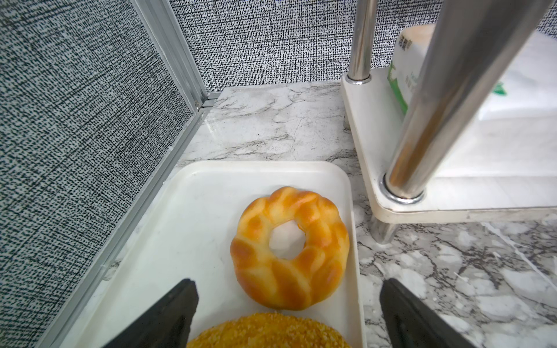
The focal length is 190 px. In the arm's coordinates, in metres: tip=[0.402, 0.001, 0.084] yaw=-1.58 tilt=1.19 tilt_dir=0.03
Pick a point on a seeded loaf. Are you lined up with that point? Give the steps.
Seeded loaf: pixel (267, 332)
Going straight down, the gripper lands at: (293, 309)
Error right in the picture ≈ -0.015 m
Error up in the picture ≈ -0.013 m
Picture right, in the arm's axes = (cos(yaw), sin(yaw)) = (cos(-1.58), sin(-1.58)) = (-0.009, -1.000)
Picture up, in the arm's axes = (-sin(yaw), cos(yaw)) = (1.000, -0.009)
Move = error right * picture right + error up * picture up = -0.015 * (-0.009, -1.000) + (-0.013) * (1.000, -0.009) = (-0.013, 0.015) m
Goal = tip + move = (0.402, 0.001) + (-0.013, 0.015) = (0.389, 0.016) m
Length of the move = sqrt((-0.013)^2 + 0.015^2) = 0.01985 m
Lined up (within 0.02 m)? 0.01985 < 0.02, so yes
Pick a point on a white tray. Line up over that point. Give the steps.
White tray: pixel (211, 210)
Going straight down, the gripper lands at: (293, 309)
Error right in the picture ≈ -0.093 m
Error up in the picture ≈ 0.095 m
Picture right, in the arm's axes = (cos(yaw), sin(yaw)) = (cos(-1.58), sin(-1.58)) = (-0.009, -1.000)
Picture up, in the arm's axes = (-sin(yaw), cos(yaw)) = (1.000, -0.009)
Move = error right * picture right + error up * picture up = -0.093 * (-0.009, -1.000) + 0.095 * (1.000, -0.009) = (0.096, 0.092) m
Goal = tip + move = (0.402, 0.001) + (0.096, 0.092) = (0.498, 0.093) m
Length of the move = sqrt(0.096^2 + 0.092^2) = 0.133 m
Lined up already (within 0.02 m)? 0.133 >= 0.02, so no
